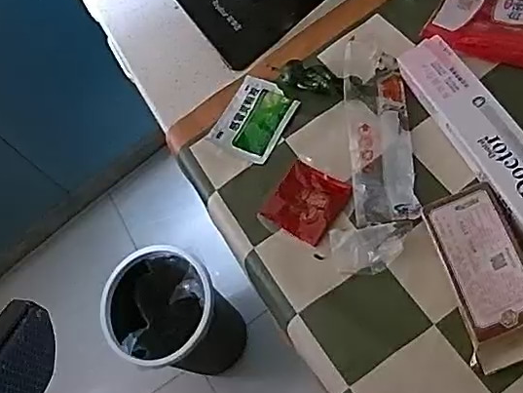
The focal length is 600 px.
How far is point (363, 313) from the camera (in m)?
0.457
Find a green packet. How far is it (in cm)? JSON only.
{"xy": [255, 120], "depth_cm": 59.5}
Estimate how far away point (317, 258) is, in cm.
49.5
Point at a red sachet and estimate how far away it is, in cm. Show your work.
Pixel: (304, 203)
Opposite edges: (285, 233), (328, 174)
Apparent size = sqrt((328 - 285)^2 + (233 - 174)^2) = 73 px
Real size: about 6.5 cm
Distance from the camera = focal length * real size / apparent size = 600 * 6.5 / 73 = 53.4 cm
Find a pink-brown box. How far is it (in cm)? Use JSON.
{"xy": [492, 276], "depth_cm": 42.3}
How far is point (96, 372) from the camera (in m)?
1.348
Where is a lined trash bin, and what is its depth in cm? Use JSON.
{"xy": [170, 320], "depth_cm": 121.7}
